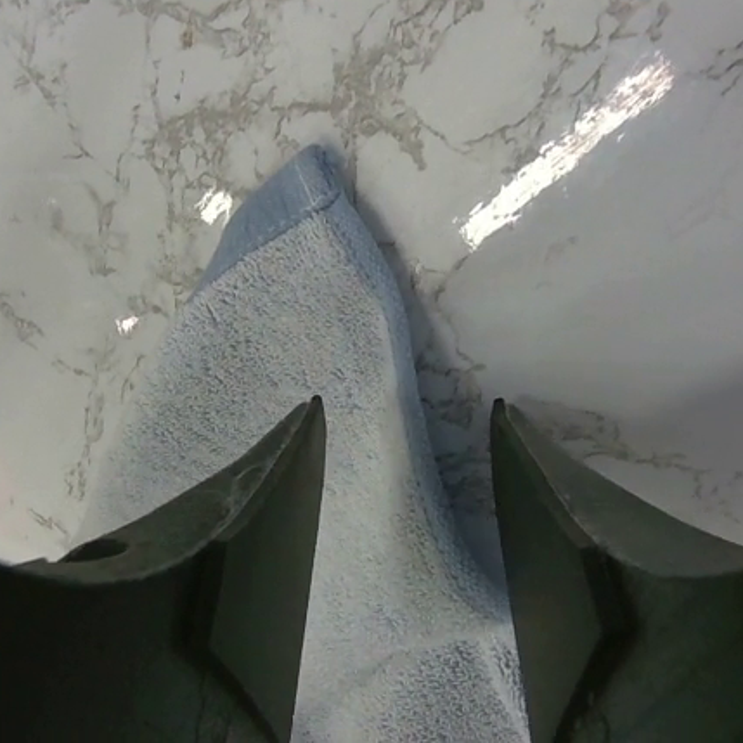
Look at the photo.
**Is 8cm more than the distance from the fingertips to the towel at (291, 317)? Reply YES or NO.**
YES

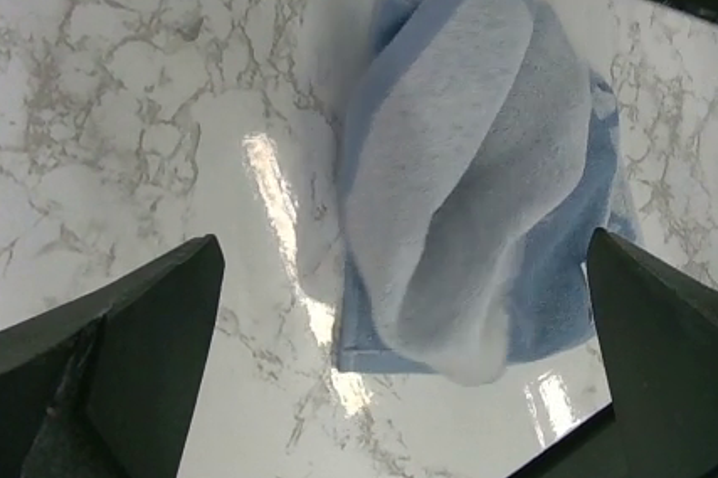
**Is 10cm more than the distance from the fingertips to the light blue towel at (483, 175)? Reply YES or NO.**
NO

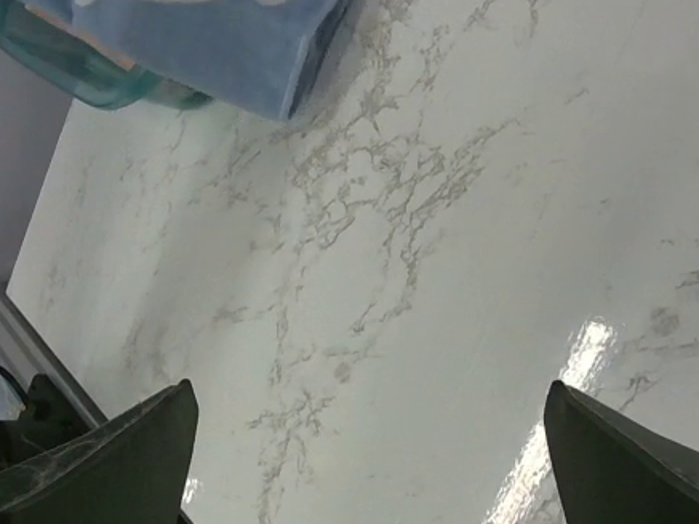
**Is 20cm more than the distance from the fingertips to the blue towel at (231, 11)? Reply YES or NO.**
NO

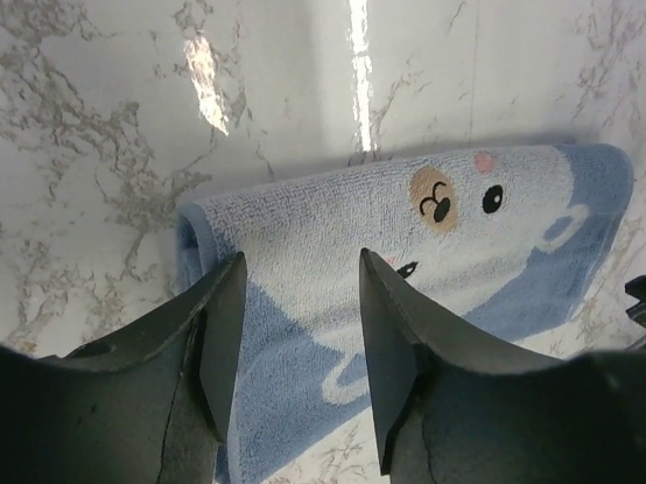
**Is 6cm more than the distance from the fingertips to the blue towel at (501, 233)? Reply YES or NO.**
NO

